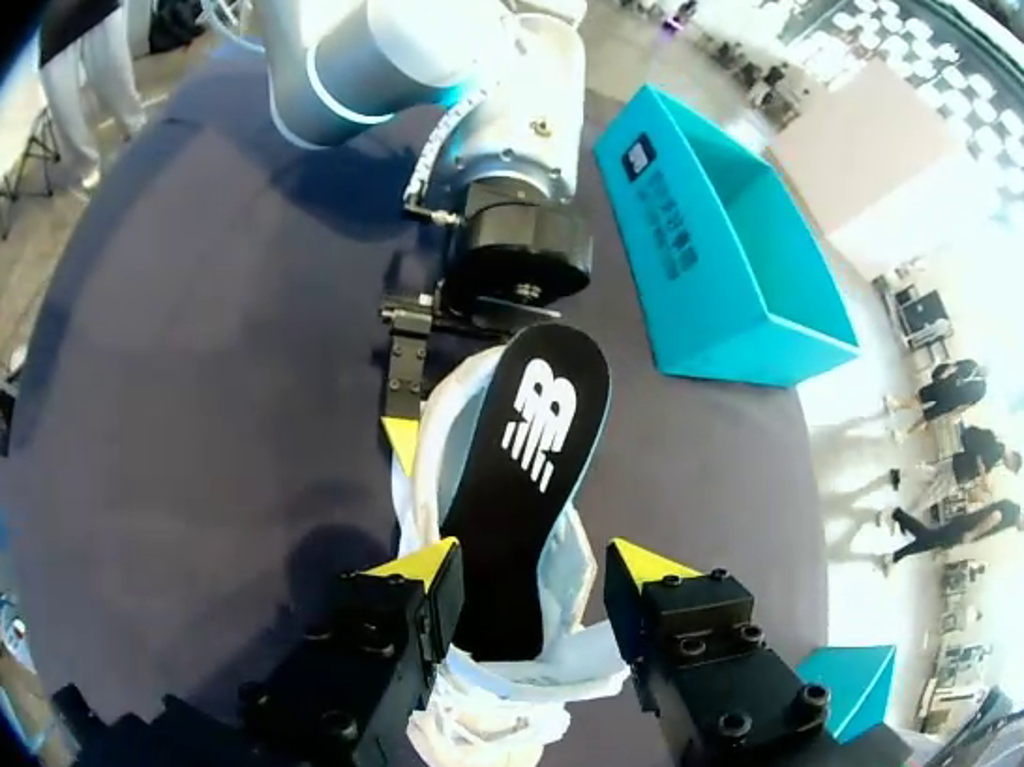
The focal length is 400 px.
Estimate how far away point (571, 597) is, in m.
0.177
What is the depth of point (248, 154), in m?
0.265
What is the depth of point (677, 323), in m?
0.369
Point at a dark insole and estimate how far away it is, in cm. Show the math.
Position in the image: (541, 419)
Edge pixels: (462, 476), (565, 504)
Size in pixels = √((565 − 462)² + (504 − 476)²) = 107 px
Actual size ≈ 5.2 cm
Depth = focal length × actual size / size in pixels = 400 × 5.2 / 107 = 19.4 cm
